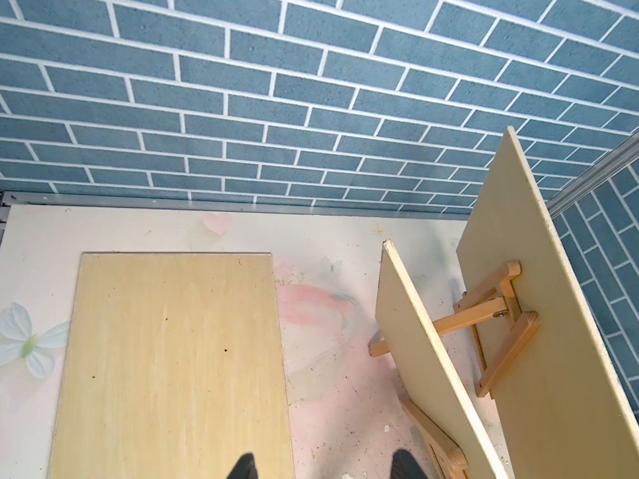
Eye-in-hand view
Q1. Determine whether the flat plywood board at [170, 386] is within 250 millimetres of the end-effector fingertips. True or false?
A1. False

